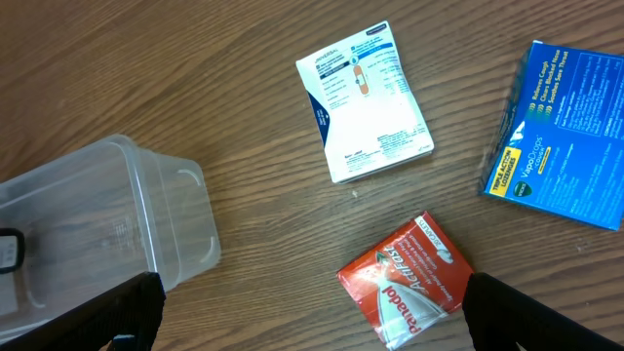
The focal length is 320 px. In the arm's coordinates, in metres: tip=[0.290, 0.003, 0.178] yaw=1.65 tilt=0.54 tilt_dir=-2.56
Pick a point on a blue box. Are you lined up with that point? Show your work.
Blue box: pixel (556, 167)
Spot straight below the gripper: (371, 223)
Offset right in the picture ≈ 0.126 m
Offset up in the picture ≈ 0.044 m
Picture right, in the arm's axes = (cos(yaw), sin(yaw)) = (cos(1.65), sin(1.65)) = (-0.079, 0.997)
Picture up, in the arm's axes = (-sin(yaw), cos(yaw)) = (-0.997, -0.079)
Move = offset right × picture right + offset up × picture up = 0.126 × (-0.079, 0.997) + 0.044 × (-0.997, -0.079) = (-0.054, 0.122) m
Target = tip + move = (0.290, 0.003) + (-0.054, 0.122) = (0.236, 0.125) m
Length of the move = √((-0.054)² + 0.122²) = 0.133 m
Lined up (within 0.02 m)? 0.133 ≥ 0.02, so no
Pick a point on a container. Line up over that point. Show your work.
Container: pixel (109, 211)
Spot straight below the gripper: (371, 223)
Offset right in the picture ≈ -0.300 m
Offset up in the picture ≈ 0.003 m
Picture right, in the arm's axes = (cos(yaw), sin(yaw)) = (cos(1.65), sin(1.65)) = (-0.079, 0.997)
Picture up, in the arm's axes = (-sin(yaw), cos(yaw)) = (-0.997, -0.079)
Move = offset right × picture right + offset up × picture up = -0.300 × (-0.079, 0.997) + 0.003 × (-0.997, -0.079) = (0.021, -0.299) m
Target = tip + move = (0.290, 0.003) + (0.021, -0.299) = (0.311, -0.296) m
Length of the move = √(0.021² + (-0.299)²) = 0.300 m
Already lined up (within 0.02 m)? 0.300 ≥ 0.02, so no
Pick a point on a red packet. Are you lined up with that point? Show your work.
Red packet: pixel (404, 282)
Spot straight below the gripper: (371, 223)
Offset right in the picture ≈ 0.027 m
Offset up in the picture ≈ -0.040 m
Picture right, in the arm's axes = (cos(yaw), sin(yaw)) = (cos(1.65), sin(1.65)) = (-0.079, 0.997)
Picture up, in the arm's axes = (-sin(yaw), cos(yaw)) = (-0.997, -0.079)
Move = offset right × picture right + offset up × picture up = 0.027 × (-0.079, 0.997) + (-0.040) × (-0.997, -0.079) = (0.038, 0.030) m
Target = tip + move = (0.290, 0.003) + (0.038, 0.030) = (0.328, 0.033) m
Length of the move = √(0.038² + 0.030²) = 0.048 m
Lined up (within 0.02 m)? 0.048 ≥ 0.02, so no
